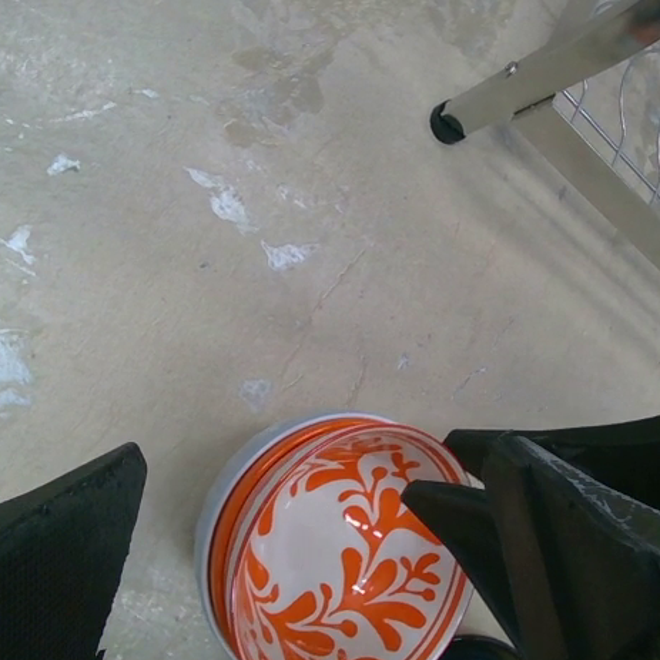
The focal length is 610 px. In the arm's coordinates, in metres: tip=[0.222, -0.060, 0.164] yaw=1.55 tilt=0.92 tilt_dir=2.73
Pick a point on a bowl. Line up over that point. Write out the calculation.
Bowl: at (351, 590)
Going straight down, the gripper lands at: (190, 400)
Gap right in the picture ~ 0.062 m
Gap up in the picture ~ -0.084 m
Picture right, in the arm's axes = (cos(yaw), sin(yaw)) = (cos(1.55), sin(1.55)) = (0.021, 1.000)
Picture up, in the arm's axes = (-sin(yaw), cos(yaw)) = (-1.000, 0.021)
Move = gap right * picture right + gap up * picture up = 0.062 * (0.021, 1.000) + (-0.084) * (-1.000, 0.021) = (0.085, 0.060) m
New position = tip + move = (0.222, -0.060) + (0.085, 0.060) = (0.307, 0.000) m
Length of the move = sqrt(0.085**2 + 0.060**2) = 0.104 m
Already lined up (within 0.02 m)? 0.104 >= 0.02, so no
